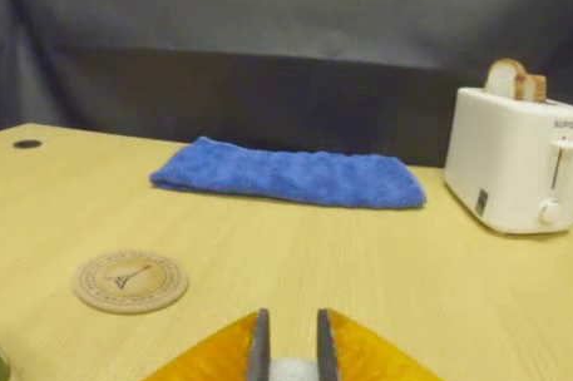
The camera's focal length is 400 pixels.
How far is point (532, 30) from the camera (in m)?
0.543
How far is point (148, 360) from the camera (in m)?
0.192
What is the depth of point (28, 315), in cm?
20.4
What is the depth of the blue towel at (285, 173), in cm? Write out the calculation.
Actual span ≈ 35.9 cm
Edges: (167, 162), (422, 186)
Apparent span = √((422 - 167)² + (186 - 162)²) = 256 px
Distance from the camera = focal length · actual span / apparent span = 400 · 35.9 / 256 = 56.1 cm
